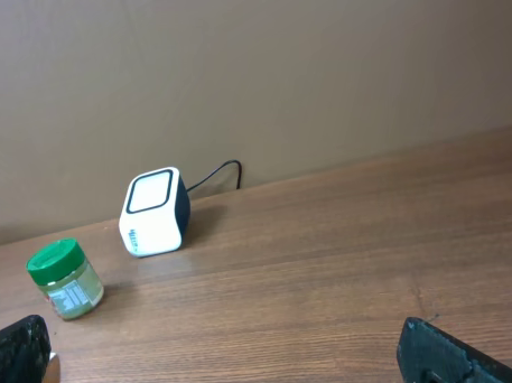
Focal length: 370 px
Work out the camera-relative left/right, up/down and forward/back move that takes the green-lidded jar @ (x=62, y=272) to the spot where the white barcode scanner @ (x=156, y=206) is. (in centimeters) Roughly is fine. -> right 9 / up 8 / forward 10
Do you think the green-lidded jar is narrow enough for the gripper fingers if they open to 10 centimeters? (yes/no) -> yes
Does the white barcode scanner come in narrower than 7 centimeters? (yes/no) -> no
